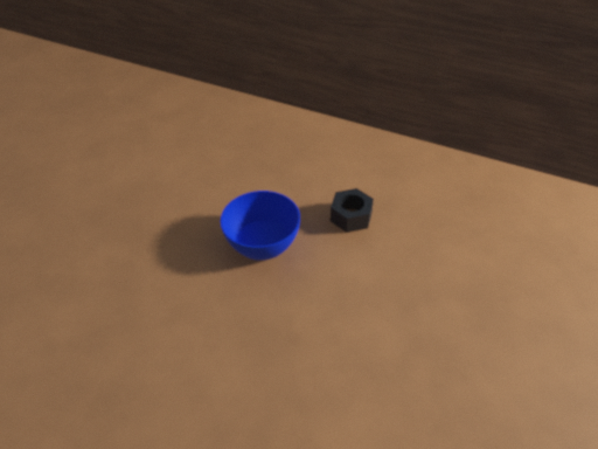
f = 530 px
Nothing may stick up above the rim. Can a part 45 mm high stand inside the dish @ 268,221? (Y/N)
N
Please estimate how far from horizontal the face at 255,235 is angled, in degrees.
0 degrees
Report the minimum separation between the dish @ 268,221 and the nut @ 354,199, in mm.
35 mm
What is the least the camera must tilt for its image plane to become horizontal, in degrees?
44 degrees
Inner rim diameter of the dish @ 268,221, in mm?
72 mm
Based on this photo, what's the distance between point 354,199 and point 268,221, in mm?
90 mm
